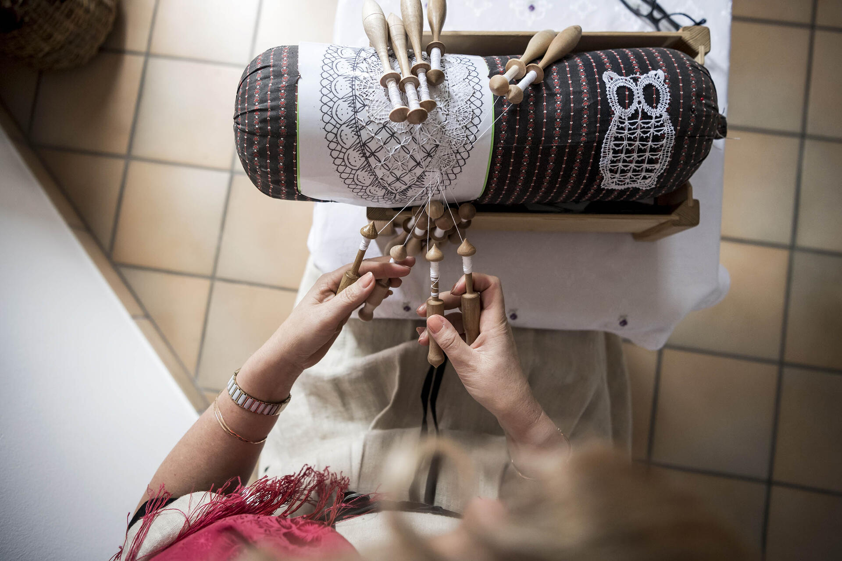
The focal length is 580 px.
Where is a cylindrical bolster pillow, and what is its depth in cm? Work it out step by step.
Location: (534, 137)
Opposite edges: (234, 130), (722, 127)
Span in pixels = sqrt((722 - 234)**2 + (130 - 127)**2) = 488 px
Actual span ~ 40.7 cm
Depth = focal length * actual span / span in pixels = 580 * 40.7 / 488 = 48.4 cm
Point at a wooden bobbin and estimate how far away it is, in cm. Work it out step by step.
Location: (434, 308)
Opposite edges: (434, 244), (435, 365)
Span in pixels = sqrt((435 - 434)**2 + (365 - 244)**2) = 121 px
Actual span ~ 10.7 cm
Depth = focal length * actual span / span in pixels = 580 * 10.7 / 121 = 51.3 cm
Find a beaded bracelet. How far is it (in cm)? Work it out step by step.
Location: (253, 400)
Opposite edges: (226, 388), (282, 410)
Span in pixels = sqrt((282 - 226)**2 + (410 - 388)**2) = 60 px
Actual span ~ 5.6 cm
Depth = focal length * actual span / span in pixels = 580 * 5.6 / 60 = 54.1 cm
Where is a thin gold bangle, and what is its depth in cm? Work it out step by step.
Location: (228, 430)
Opposite edges: (213, 410), (262, 443)
Span in pixels = sqrt((262 - 213)**2 + (443 - 410)**2) = 59 px
Actual span ~ 5.5 cm
Depth = focal length * actual span / span in pixels = 580 * 5.5 / 59 = 54.1 cm
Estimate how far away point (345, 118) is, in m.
0.464
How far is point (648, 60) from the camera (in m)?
0.495
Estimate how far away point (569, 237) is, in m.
0.632
